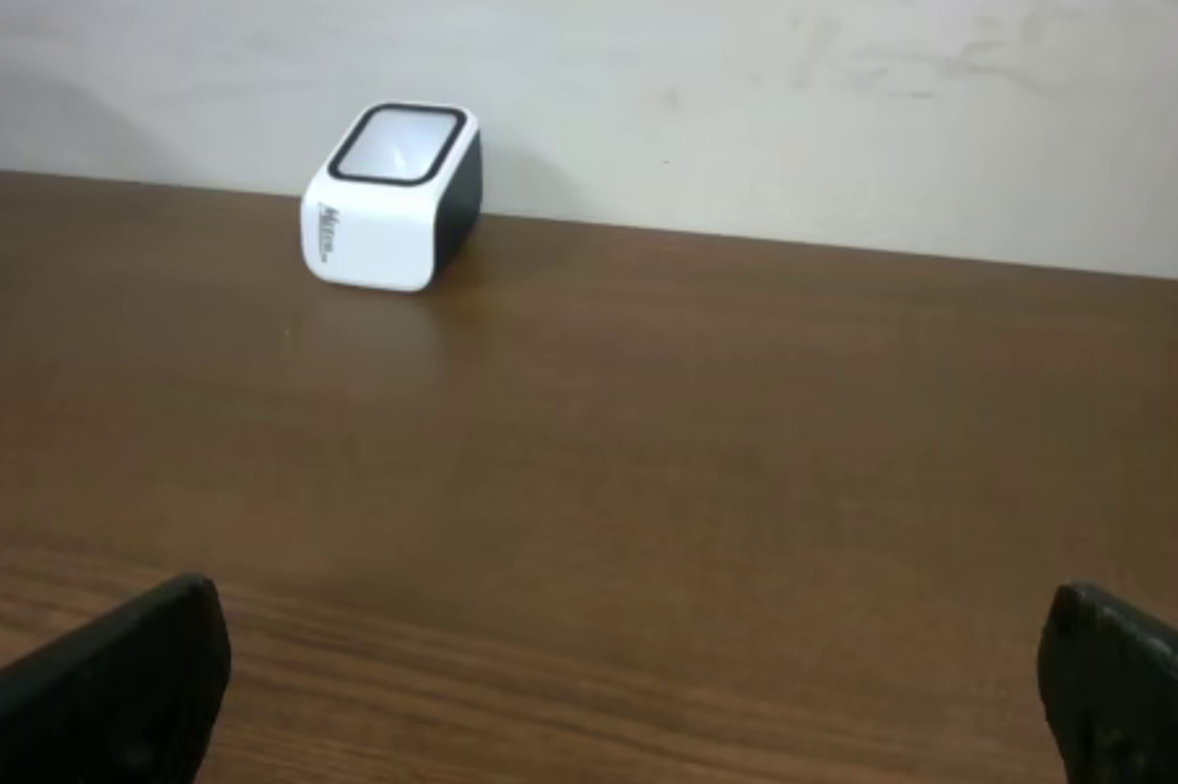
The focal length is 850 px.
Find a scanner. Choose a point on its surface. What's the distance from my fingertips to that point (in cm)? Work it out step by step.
Where the fingertips would meet: at (629, 623), depth: about 9.5 cm
Scanner: at (393, 196), depth: about 52.4 cm
Ahead = object depth - fingertip depth = 52.4 - 9.5 = 42.9 cm
Right of the fingertips: about -14.8 cm
Down from the fingertips: about -10.8 cm
Distance = sqrt(ahead^2 + right^2 + down^2) = sqrt(42.9^2 + (-14.8)^2 + (-10.8)^2) = 46.6 cm
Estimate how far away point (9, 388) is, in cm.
43.9
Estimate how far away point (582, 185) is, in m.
0.643
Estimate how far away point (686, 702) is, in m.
0.287
